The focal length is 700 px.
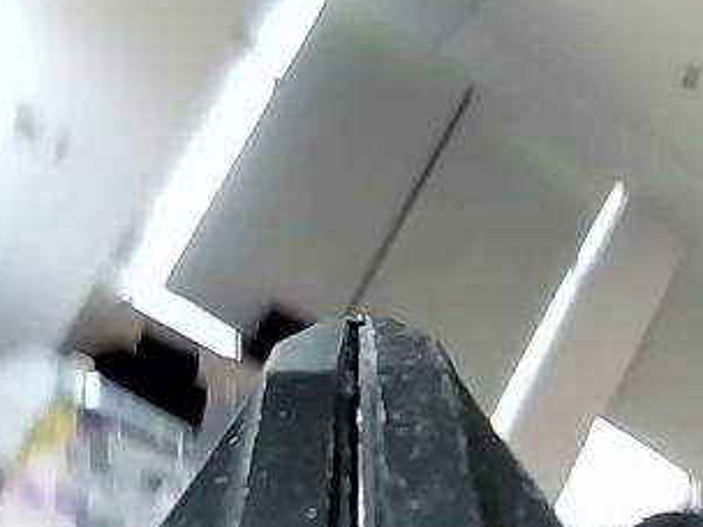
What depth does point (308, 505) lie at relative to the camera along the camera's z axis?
0.193 feet

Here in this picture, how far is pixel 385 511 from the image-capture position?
2.32 inches

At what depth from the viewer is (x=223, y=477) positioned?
0.064 meters

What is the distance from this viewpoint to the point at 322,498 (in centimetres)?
5.9

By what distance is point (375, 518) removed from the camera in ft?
0.193
